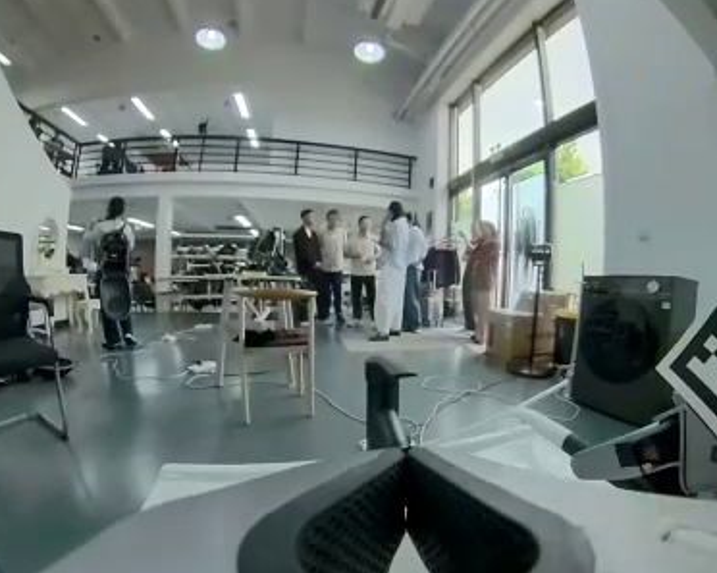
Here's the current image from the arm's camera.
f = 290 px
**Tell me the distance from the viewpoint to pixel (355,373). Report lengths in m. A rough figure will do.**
2.29 m

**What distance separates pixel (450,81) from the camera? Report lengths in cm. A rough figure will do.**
452 cm

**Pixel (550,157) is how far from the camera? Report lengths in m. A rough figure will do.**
2.81 m

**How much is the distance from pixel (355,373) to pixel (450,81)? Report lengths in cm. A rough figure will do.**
523 cm

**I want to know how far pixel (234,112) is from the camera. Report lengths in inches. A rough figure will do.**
224 in

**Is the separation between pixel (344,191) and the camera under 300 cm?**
no

